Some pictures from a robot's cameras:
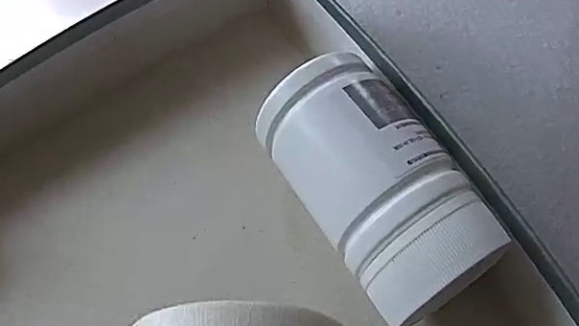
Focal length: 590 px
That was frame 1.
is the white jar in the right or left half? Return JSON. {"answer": "right"}
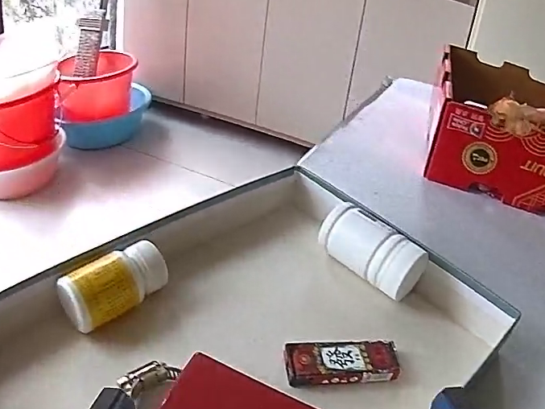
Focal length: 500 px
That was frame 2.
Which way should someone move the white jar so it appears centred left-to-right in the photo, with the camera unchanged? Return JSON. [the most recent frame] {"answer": "left"}
